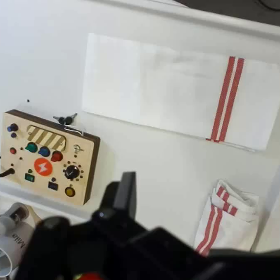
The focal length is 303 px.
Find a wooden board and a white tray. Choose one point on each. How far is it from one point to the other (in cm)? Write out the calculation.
Wooden board: at (54, 169), depth ≈ 60.2 cm
White tray: at (143, 165), depth ≈ 59.2 cm
Difference across the image ≈ 17.6 cm
Depth difference = 60.2 − 59.2 = 1.0 cm
Straight-line distance = √(difference across the image² + depth difference²) = √(17.6² + 1.0²) = 17.6 cm
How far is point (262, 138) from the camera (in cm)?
51.7
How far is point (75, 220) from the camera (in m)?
0.638
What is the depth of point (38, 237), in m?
0.101
